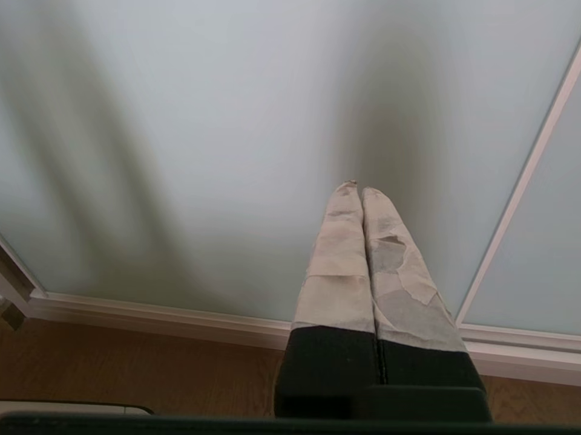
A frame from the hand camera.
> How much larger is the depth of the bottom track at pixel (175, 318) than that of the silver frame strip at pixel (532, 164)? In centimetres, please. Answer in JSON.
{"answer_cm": 40.4}
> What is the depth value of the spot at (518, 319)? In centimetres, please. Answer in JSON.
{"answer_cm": 66.4}
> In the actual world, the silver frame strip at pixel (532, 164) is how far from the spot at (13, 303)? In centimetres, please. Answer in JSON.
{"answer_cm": 101.0}
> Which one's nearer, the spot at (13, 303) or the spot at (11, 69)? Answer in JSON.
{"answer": "spot at (11, 69)"}
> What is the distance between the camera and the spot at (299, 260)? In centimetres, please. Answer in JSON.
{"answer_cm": 64.0}
